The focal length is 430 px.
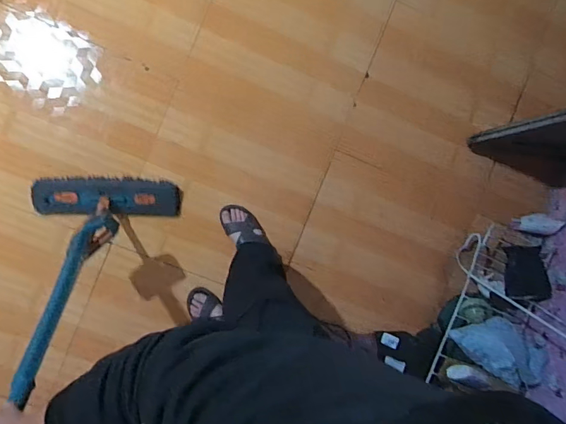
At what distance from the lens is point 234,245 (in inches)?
57.00

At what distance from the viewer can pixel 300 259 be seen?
155.8cm

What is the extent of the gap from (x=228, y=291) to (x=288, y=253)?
0.52m

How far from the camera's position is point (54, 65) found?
1391 mm

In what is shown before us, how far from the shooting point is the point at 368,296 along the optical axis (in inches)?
61.95

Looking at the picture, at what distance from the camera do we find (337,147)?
1.52m

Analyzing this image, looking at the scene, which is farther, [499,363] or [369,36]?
[369,36]

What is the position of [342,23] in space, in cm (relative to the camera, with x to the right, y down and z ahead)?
(20.3, -65.1, 149.2)

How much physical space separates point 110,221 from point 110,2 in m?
0.75

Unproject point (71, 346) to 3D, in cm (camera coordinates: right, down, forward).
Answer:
(-68.1, 43.2, 139.7)

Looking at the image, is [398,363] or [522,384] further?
[398,363]

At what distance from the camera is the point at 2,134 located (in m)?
1.37

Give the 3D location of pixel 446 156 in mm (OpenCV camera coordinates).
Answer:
(561, -190, 1490)

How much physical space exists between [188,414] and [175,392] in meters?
0.02

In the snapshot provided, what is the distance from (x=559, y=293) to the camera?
1392 mm

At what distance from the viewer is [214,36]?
4.593 feet

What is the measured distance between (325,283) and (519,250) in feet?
2.24

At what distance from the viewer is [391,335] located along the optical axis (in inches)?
58.33

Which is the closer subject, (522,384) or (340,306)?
(522,384)

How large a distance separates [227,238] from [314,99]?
55.4 cm

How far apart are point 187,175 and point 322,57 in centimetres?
62.2
